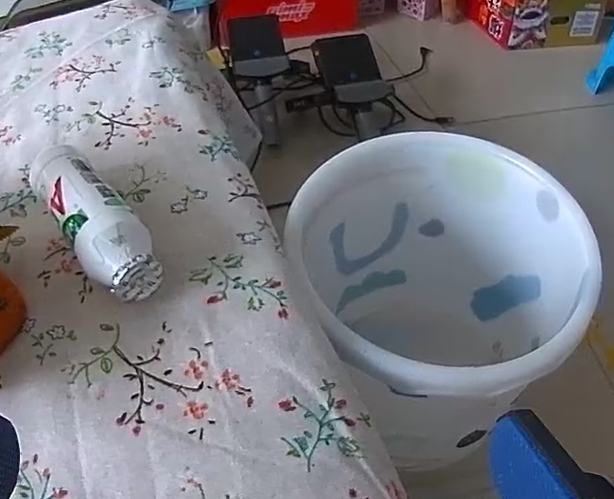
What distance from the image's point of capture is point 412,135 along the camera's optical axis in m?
0.37

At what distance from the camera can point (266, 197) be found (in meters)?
0.78

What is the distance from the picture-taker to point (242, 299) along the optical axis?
26.9 centimetres

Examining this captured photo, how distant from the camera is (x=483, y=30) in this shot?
111.3cm

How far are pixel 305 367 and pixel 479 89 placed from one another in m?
0.86

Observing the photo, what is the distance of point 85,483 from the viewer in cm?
20.6

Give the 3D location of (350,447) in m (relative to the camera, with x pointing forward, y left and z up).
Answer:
(0.221, -0.019, -0.081)

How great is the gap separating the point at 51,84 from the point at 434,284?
1.169 ft

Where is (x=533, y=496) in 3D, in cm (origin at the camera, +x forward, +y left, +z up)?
(9.0, -4.2, -4.4)

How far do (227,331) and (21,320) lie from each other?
0.11 meters

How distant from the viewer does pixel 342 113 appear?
0.90 m

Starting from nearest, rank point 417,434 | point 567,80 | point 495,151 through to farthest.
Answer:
point 417,434 < point 495,151 < point 567,80

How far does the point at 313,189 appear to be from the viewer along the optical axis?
347mm

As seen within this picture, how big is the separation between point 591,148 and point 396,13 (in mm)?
531

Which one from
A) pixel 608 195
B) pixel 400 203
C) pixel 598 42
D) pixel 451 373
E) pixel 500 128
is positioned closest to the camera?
pixel 451 373

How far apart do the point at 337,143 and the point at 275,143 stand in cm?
9.5

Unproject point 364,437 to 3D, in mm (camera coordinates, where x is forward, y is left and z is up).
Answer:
(227, -25, -78)

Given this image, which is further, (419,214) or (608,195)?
(608,195)

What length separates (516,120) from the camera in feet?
3.00

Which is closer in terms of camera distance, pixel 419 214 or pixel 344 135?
pixel 419 214

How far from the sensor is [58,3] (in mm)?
766

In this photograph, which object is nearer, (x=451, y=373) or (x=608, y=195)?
(x=451, y=373)

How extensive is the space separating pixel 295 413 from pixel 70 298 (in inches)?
5.16
